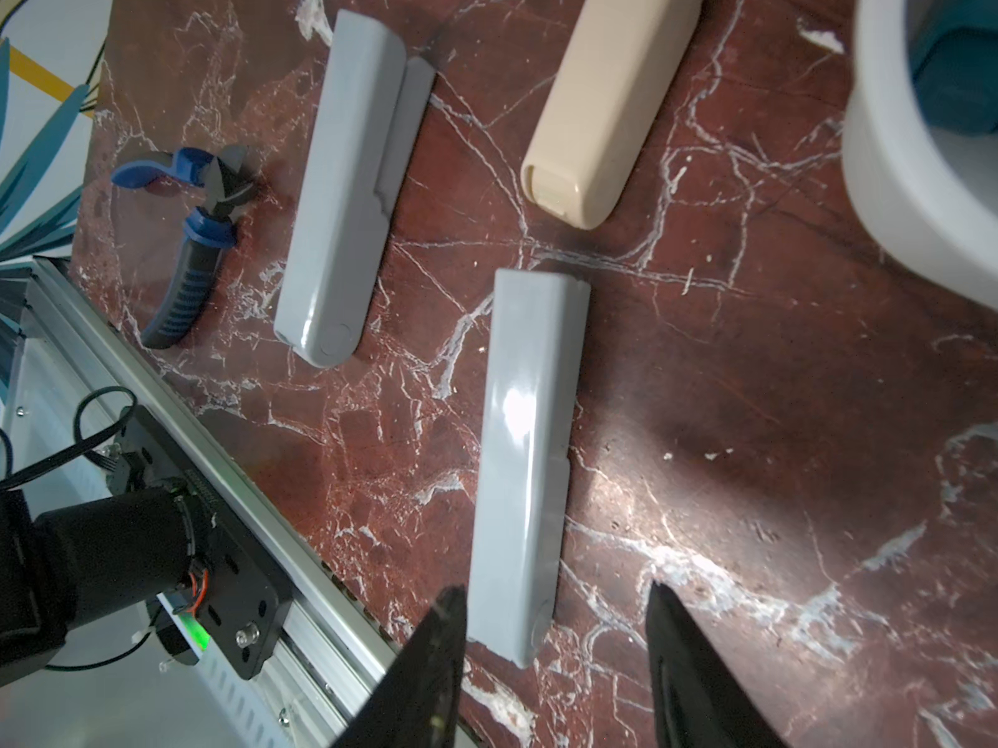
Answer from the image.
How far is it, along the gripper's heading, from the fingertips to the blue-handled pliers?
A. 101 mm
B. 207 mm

B

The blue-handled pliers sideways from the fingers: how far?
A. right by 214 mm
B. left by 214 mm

B

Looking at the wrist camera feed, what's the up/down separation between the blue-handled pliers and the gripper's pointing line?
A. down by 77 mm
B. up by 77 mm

B

